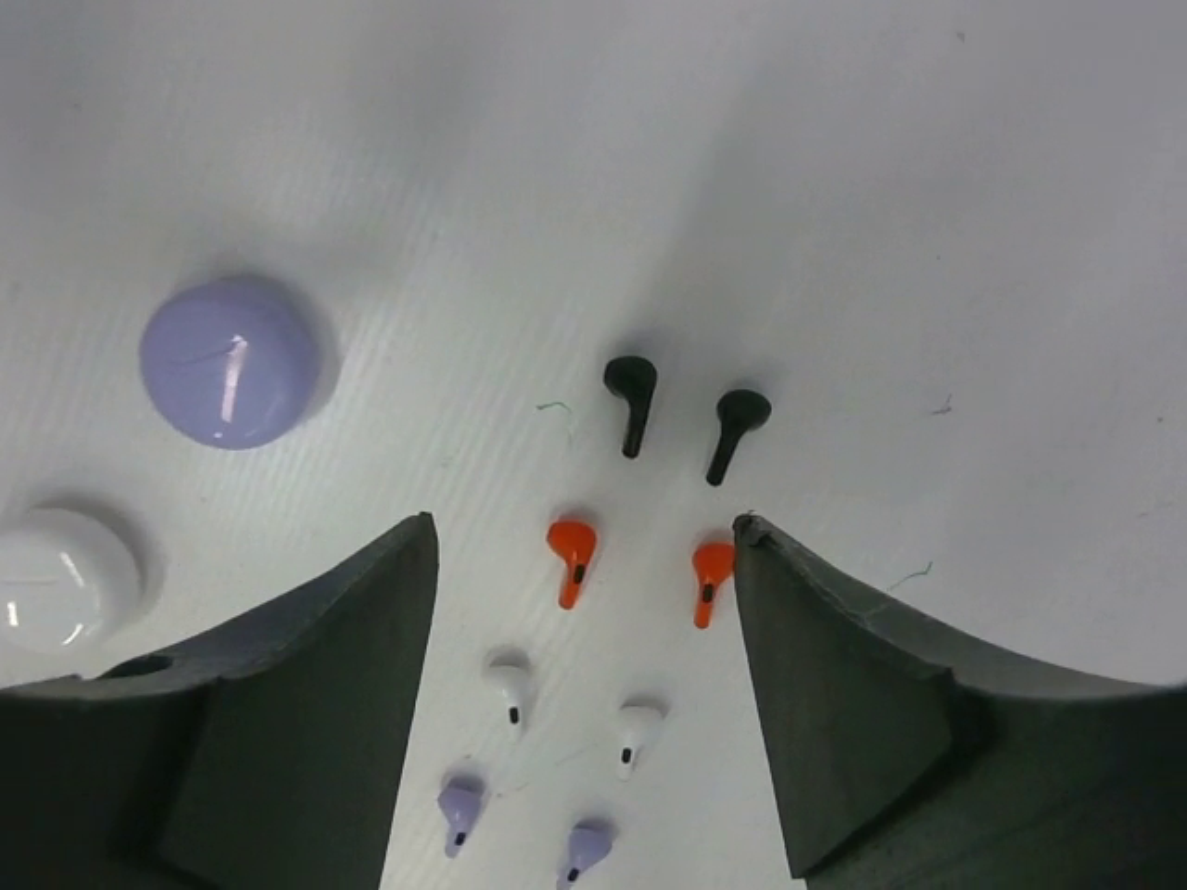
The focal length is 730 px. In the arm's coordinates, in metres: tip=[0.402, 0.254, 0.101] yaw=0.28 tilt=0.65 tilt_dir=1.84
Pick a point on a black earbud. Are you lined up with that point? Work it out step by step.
Black earbud: at (627, 375)
Going straight down, the gripper lands at: (583, 435)
Error right in the picture: about 0.013 m
Error up in the picture: about 0.020 m
Picture right, in the arm's axes = (cos(yaw), sin(yaw)) = (cos(0.28), sin(0.28)) = (0.961, 0.276)
Picture up, in the arm's axes = (-sin(yaw), cos(yaw)) = (-0.276, 0.961)
Move = error right * picture right + error up * picture up = 0.013 * (0.961, 0.276) + 0.020 * (-0.276, 0.961) = (0.007, 0.023) m
Target = tip + move = (0.402, 0.254) + (0.007, 0.023) = (0.409, 0.277) m
Length of the move = sqrt(0.007^2 + 0.023^2) = 0.024 m
Lined up (within 0.02 m)? 0.024 >= 0.02, so no
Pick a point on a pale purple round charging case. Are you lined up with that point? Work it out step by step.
Pale purple round charging case: at (229, 351)
Going straight down, the gripper lands at: (583, 435)
Error right in the picture: about -0.101 m
Error up in the picture: about 0.029 m
Picture right, in the arm's axes = (cos(yaw), sin(yaw)) = (cos(0.28), sin(0.28)) = (0.961, 0.276)
Picture up, in the arm's axes = (-sin(yaw), cos(yaw)) = (-0.276, 0.961)
Move = error right * picture right + error up * picture up = -0.101 * (0.961, 0.276) + 0.029 * (-0.276, 0.961) = (-0.105, 0.000) m
Target = tip + move = (0.402, 0.254) + (-0.105, 0.000) = (0.297, 0.254) m
Length of the move = sqrt((-0.105)^2 + 0.000^2) = 0.105 m
Lined up (within 0.02 m)? 0.105 >= 0.02, so no
